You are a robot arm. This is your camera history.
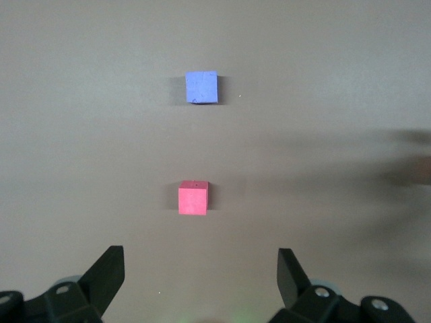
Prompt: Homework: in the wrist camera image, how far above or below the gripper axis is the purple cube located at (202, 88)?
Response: 0.181 m up

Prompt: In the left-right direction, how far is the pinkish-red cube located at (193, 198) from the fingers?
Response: 0.042 m to the left

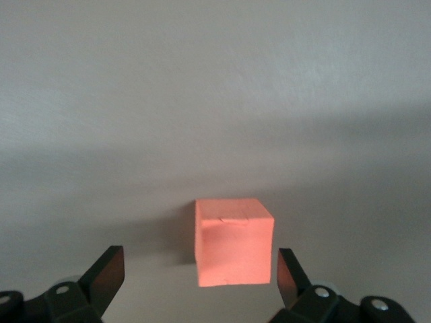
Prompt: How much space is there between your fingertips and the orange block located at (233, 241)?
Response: 0.052 m

